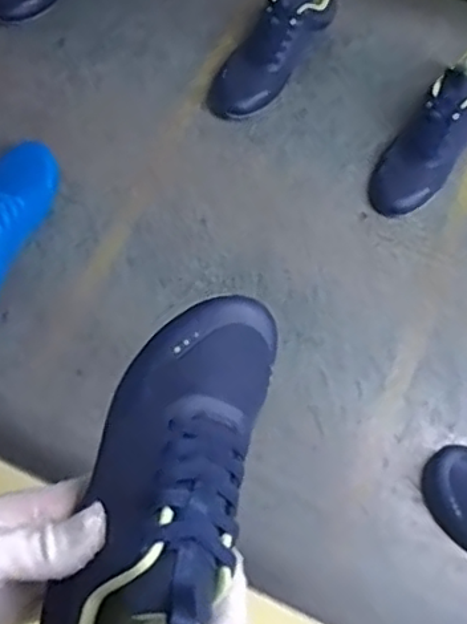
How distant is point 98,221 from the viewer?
2.733 feet

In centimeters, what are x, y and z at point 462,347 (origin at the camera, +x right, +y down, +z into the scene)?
(24.7, 3.8, 79.2)

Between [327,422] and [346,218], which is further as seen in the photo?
[346,218]

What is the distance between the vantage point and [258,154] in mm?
876

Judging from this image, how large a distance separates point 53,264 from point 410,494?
44.7 centimetres

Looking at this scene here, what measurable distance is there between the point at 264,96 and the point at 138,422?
0.579m

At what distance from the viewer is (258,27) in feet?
2.873

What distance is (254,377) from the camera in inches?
16.71

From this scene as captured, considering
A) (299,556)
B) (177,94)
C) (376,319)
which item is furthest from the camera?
(177,94)

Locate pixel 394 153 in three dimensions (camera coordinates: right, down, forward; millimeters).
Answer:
(188, -184, 841)

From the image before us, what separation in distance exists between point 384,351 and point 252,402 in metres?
0.398

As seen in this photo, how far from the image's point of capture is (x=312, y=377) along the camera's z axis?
780 mm

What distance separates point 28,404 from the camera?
738 mm

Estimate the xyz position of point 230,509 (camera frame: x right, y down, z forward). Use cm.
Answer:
(-0.1, 10.1, 38.8)

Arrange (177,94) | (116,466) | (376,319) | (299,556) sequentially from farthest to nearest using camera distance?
1. (177,94)
2. (376,319)
3. (299,556)
4. (116,466)

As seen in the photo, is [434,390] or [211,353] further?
[434,390]

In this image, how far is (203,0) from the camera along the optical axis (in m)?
0.949

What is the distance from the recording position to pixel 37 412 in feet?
2.403

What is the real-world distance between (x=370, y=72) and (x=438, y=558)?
58.2 centimetres

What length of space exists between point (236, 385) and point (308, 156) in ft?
1.706

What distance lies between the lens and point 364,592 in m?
0.696

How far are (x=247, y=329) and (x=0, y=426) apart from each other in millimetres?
401

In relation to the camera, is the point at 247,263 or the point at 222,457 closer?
the point at 222,457
